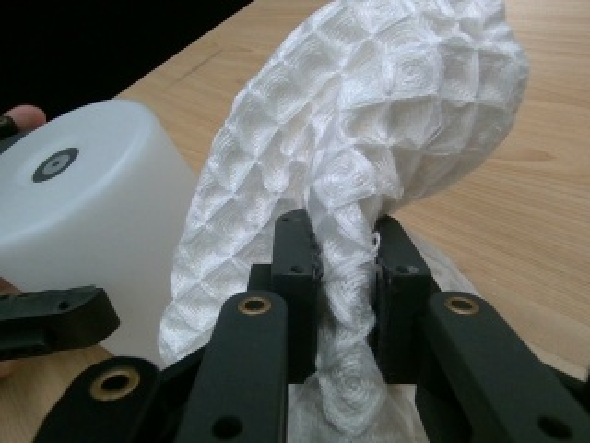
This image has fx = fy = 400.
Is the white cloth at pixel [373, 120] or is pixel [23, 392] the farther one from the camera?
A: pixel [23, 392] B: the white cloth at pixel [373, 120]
A
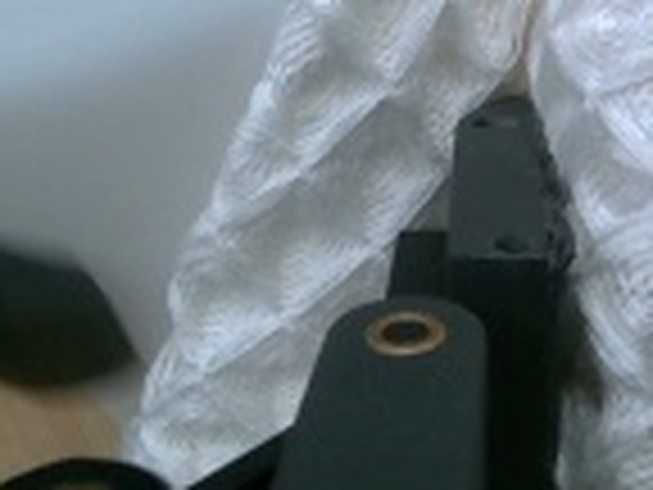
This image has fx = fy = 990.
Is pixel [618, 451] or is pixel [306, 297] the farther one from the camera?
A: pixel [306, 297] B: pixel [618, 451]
A
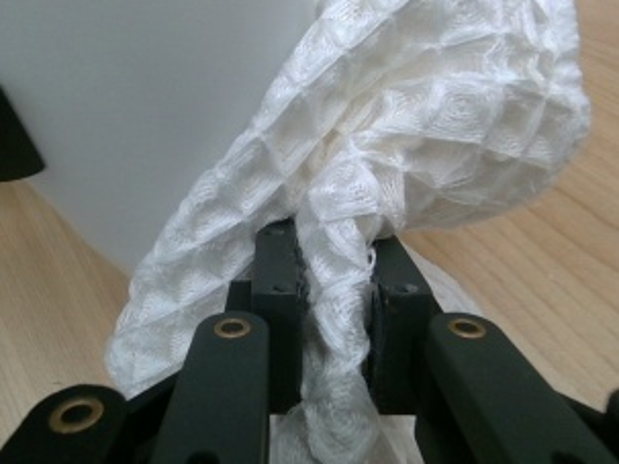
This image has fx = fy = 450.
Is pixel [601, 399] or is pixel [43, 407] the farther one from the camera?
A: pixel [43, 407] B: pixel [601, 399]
B
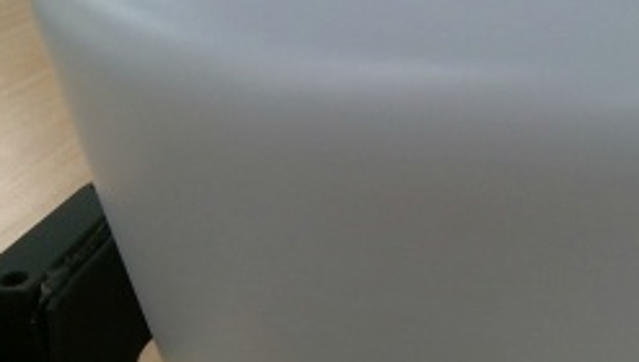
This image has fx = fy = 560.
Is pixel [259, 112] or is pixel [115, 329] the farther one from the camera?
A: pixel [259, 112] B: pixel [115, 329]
B
